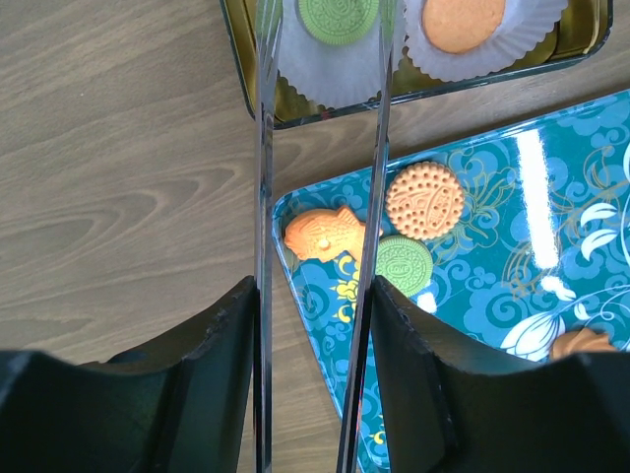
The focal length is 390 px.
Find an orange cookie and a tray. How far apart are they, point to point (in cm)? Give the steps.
Orange cookie: at (425, 194), depth ≈ 23.7 cm
Tray: at (533, 268), depth ≈ 25.5 cm
Difference in the image plane ≈ 9.0 cm
Depth difference = 25.5 − 23.7 = 1.8 cm
Distance = √(difference in the image plane² + depth difference²) = √(9.0² + 1.8²) = 9.2 cm
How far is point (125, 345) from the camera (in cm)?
32.4
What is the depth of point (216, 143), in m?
0.26
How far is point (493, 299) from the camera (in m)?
0.27
